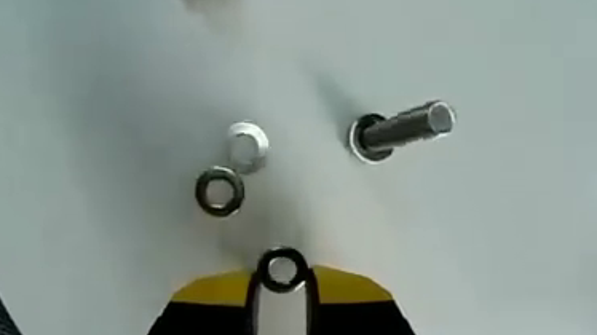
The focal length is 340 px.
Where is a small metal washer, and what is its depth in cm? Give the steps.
Location: (217, 173)
Endpoints: (220, 166), (220, 216)
Size in the image = 216 - 166 = 50 px
True size: about 2.0 cm
Depth = focal length * true size / size in the image = 340 * 2.0 / 50 = 13.6 cm
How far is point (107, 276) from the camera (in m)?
0.125
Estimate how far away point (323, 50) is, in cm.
14.0
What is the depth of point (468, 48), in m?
0.143
